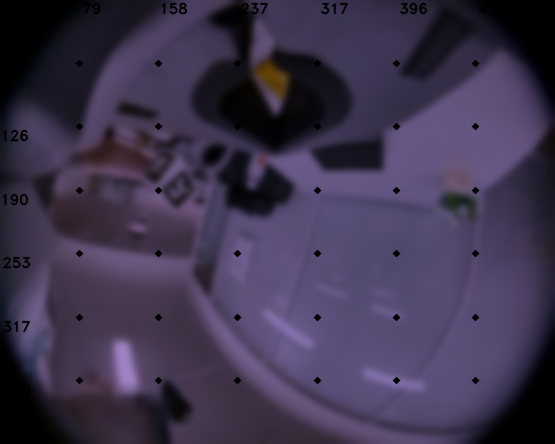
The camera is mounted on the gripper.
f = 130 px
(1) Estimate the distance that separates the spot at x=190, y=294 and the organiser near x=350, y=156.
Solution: roughly 3.0 metres
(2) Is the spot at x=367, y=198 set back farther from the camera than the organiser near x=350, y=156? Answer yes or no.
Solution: yes
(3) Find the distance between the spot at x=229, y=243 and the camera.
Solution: roughly 1.6 metres
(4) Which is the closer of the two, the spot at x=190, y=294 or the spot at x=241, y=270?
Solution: the spot at x=241, y=270
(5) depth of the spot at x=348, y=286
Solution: roughly 0.7 metres
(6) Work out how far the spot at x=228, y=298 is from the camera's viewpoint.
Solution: roughly 1.4 metres
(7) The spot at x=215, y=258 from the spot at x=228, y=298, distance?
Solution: roughly 1.2 metres
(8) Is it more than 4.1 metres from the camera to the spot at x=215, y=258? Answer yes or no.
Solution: no
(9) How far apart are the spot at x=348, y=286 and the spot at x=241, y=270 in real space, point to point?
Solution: roughly 1.0 metres
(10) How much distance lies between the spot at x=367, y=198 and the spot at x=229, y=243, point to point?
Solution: roughly 1.5 metres
